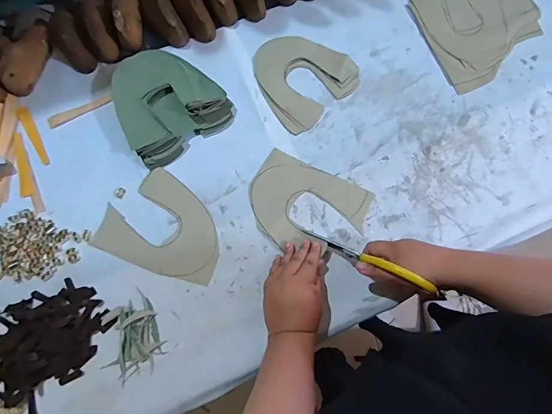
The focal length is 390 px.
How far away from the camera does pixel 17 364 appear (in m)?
0.57

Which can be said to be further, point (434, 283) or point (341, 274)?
point (341, 274)

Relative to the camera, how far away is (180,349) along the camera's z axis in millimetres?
569

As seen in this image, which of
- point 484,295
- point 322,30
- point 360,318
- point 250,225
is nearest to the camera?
point 484,295

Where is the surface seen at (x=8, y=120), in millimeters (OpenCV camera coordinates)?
(-452, -147, 687)

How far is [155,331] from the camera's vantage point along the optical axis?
57.9 cm

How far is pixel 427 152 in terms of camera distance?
0.63m

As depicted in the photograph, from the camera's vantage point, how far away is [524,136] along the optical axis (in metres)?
0.63

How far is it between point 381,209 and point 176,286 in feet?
1.12

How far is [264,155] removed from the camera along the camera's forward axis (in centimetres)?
65.1

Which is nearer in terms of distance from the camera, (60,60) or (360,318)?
(360,318)

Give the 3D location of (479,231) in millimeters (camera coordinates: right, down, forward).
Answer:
(322, 39, 589)

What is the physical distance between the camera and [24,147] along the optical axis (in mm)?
682

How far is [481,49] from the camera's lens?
0.68 metres

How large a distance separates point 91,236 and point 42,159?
0.17 metres

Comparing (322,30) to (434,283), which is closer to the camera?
(434,283)

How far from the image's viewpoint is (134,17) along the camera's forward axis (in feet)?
2.33

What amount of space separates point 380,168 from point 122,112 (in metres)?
0.43

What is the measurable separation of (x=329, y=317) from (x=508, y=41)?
1.931ft

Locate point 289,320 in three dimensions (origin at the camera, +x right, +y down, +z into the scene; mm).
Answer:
(18, 152, 512)

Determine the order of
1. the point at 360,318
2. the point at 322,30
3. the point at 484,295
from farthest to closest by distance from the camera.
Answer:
the point at 322,30 → the point at 360,318 → the point at 484,295

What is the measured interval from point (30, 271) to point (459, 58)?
799 millimetres

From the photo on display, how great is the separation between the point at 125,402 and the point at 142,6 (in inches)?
26.10
